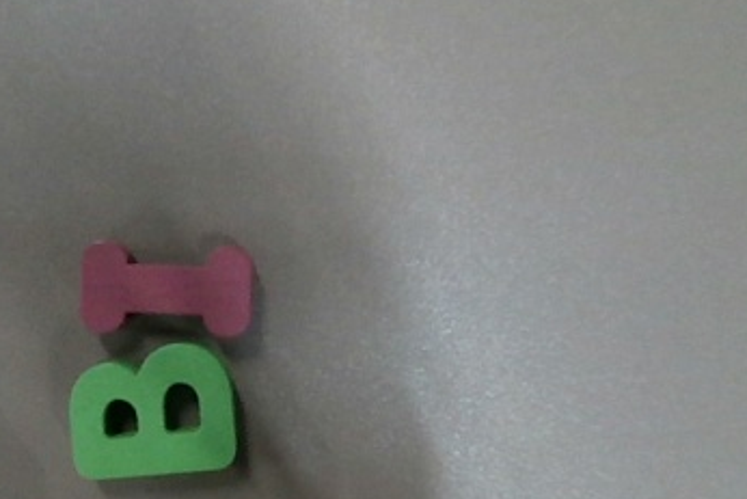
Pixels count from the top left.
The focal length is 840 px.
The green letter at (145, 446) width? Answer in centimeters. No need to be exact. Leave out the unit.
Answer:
2
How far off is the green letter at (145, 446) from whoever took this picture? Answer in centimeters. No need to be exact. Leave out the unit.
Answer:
16
